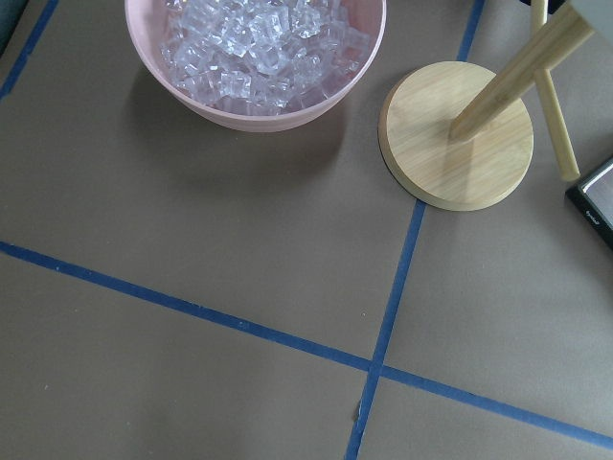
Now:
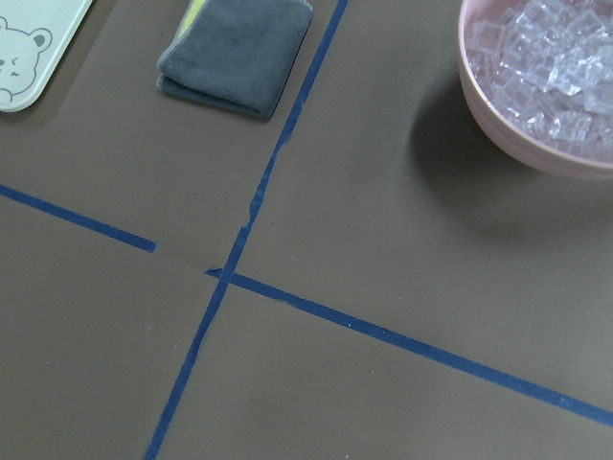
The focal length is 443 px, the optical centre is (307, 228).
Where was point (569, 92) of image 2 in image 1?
[241, 55]
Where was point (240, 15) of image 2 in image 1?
out of view
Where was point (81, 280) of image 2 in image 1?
out of view
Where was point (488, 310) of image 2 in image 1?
[186, 250]
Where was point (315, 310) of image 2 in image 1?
[25, 255]
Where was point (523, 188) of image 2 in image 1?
[227, 143]
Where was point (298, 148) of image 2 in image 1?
[20, 100]
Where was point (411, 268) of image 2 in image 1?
[120, 215]
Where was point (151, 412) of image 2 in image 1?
out of view
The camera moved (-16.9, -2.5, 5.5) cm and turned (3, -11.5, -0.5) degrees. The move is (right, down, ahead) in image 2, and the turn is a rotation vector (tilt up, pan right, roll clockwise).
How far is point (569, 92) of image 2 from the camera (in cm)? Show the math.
Match in image 1: (241, 55)
Lens distortion: small
Corrected for the turn = (241, 55) rotated by (-3, 11.5, 0.5) degrees = (332, 83)
Parallax in x = 332 - 569 = -237 px
Pixels from centre = 332 - 307 = 25 px
Depth = (focal length × move right - pixels from centre × move ahead) / parallax = (443 × (-16.9) - 25 × 5.5) / (-237) = (-7486.7 - 137.5) / (-237) = -7624.2 / (-237) = 32.2 cm
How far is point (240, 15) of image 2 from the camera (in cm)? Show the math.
Match in image 1: out of view, so can't triangulate
Depth ≈ 43.0 cm
